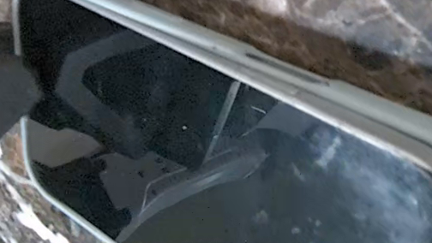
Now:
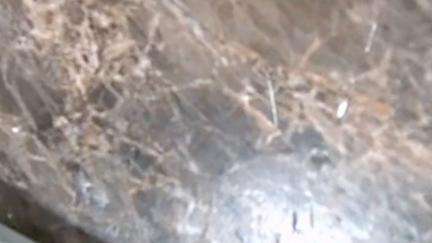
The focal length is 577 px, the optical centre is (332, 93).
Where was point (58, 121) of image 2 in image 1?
out of view
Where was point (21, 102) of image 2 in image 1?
out of view
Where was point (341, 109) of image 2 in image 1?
out of view
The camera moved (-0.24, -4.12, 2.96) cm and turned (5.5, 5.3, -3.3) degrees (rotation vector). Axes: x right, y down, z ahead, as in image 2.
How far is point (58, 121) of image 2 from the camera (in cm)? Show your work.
Match in image 1: out of view, so can't triangulate
Depth: about 12.5 cm
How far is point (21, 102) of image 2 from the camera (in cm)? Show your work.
Match in image 1: out of view, so can't triangulate
Depth: about 13.0 cm
